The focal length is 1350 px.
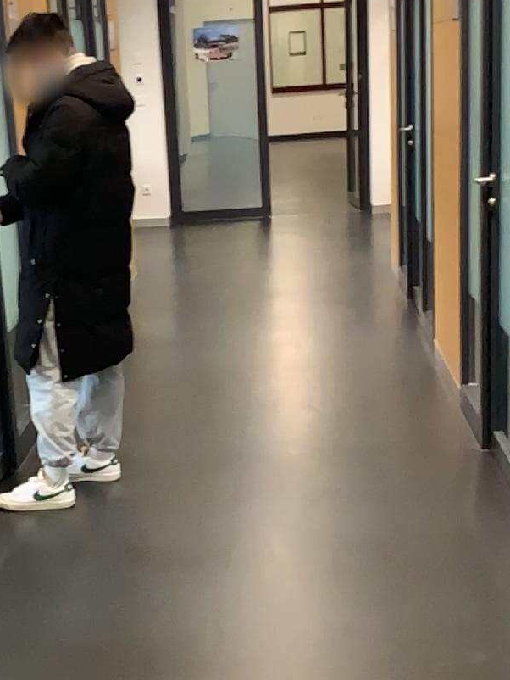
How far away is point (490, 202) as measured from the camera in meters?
5.05

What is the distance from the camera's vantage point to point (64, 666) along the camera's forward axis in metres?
3.43

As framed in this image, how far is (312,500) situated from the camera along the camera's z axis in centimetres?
463

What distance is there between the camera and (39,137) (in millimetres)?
4762

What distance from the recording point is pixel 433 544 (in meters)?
4.20

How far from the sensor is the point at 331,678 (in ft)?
10.8
